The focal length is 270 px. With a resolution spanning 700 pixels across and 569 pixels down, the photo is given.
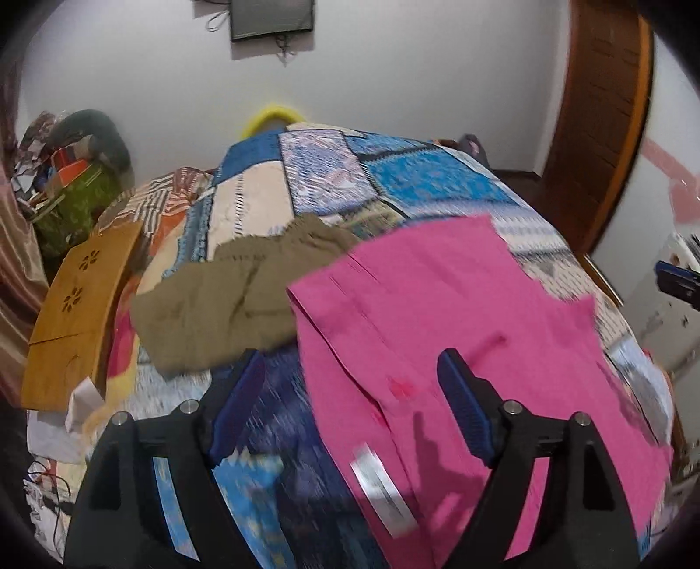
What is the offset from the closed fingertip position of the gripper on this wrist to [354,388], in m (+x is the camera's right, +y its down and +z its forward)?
(0.003, 0.047, 0.066)

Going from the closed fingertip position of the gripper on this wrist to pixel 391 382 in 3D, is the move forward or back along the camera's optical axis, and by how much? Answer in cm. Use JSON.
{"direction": "forward", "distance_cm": 6.3}

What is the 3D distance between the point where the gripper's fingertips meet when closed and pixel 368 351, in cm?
9.1

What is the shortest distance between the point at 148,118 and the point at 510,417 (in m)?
1.678

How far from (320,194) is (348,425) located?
0.434 metres

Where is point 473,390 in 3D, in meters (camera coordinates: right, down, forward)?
(0.039, 0.034, 0.075)

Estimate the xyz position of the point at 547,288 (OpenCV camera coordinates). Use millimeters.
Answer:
(299, 8, 331)

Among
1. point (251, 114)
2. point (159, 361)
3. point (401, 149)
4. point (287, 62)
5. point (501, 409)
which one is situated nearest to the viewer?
point (501, 409)

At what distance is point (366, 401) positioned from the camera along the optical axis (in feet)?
0.612

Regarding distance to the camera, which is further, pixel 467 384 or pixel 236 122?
pixel 236 122

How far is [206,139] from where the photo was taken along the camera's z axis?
3.764 feet

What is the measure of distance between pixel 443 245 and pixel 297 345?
8.07 inches

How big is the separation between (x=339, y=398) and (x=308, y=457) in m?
0.054

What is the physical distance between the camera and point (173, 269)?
0.396 meters

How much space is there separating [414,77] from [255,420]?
1674mm

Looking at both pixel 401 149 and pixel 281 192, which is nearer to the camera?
pixel 281 192

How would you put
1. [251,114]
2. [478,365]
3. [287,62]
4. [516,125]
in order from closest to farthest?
1. [478,365]
2. [287,62]
3. [251,114]
4. [516,125]

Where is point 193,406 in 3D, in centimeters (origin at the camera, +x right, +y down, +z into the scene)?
(-5.0, 3.9, 6.8)

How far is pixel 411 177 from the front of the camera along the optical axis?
502 mm

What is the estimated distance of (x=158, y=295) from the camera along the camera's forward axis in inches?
12.16

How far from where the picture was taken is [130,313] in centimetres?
29.1

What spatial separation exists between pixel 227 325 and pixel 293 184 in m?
0.344

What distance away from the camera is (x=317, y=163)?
1.783ft

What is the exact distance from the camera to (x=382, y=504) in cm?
12.6

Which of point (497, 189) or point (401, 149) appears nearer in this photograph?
point (497, 189)

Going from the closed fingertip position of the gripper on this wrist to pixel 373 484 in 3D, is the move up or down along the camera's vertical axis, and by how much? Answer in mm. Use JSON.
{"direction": "down", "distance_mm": 94}

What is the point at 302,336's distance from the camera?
238 mm
